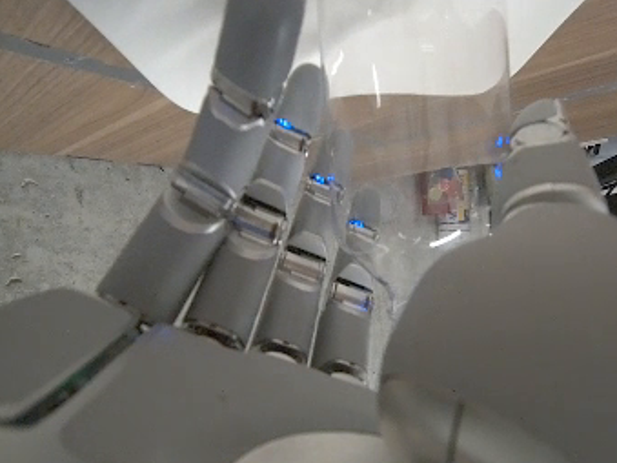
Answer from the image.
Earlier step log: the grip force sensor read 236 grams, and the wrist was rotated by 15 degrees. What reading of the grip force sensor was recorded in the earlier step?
The grip force sensor read 236 grams.

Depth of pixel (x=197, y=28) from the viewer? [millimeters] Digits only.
191

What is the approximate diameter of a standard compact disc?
About 12 centimetres

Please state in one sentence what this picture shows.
A grey robotic hand with jointed fingers and small blue lights is positioned around a clear, transparent object.

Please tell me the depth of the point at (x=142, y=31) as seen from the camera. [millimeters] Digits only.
191

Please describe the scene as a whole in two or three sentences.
The view from the wrist looks along a grey mechanical hand, with several fingers on the left and a thumb on the right. A transparent, rounded object lies between the fingers and the thumb. Behind them are a wood-grain surface with a white area on it and a mottled grey surface.

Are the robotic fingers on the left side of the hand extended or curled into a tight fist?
Mostly extended

